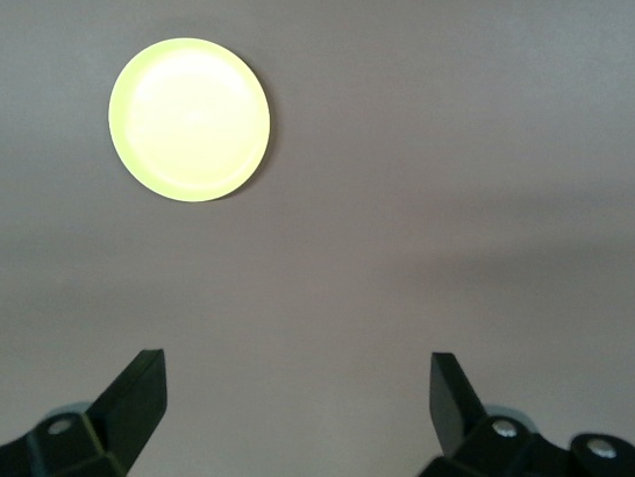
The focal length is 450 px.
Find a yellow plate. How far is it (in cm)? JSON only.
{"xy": [188, 122], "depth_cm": 52.6}
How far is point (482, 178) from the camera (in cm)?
53.5
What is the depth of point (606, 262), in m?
0.548
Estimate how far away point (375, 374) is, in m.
0.574
